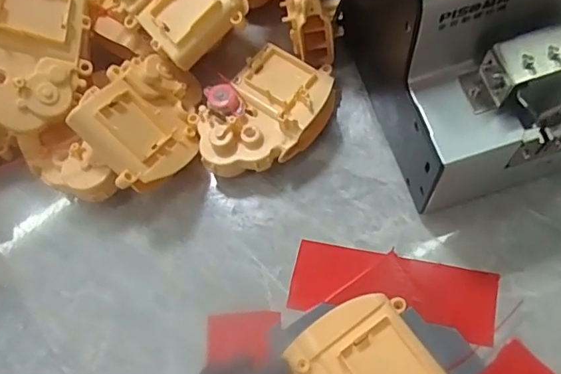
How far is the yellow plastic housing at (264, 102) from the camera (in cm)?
35.5
